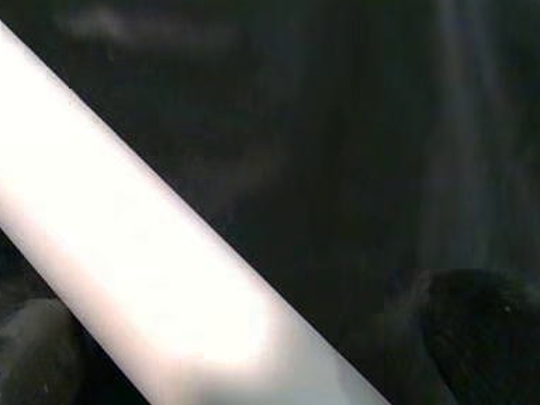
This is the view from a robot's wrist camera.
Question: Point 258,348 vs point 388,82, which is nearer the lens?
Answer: Point 258,348

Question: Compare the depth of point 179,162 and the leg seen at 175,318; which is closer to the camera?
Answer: The leg seen at 175,318

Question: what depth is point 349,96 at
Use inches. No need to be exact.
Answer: 6 inches

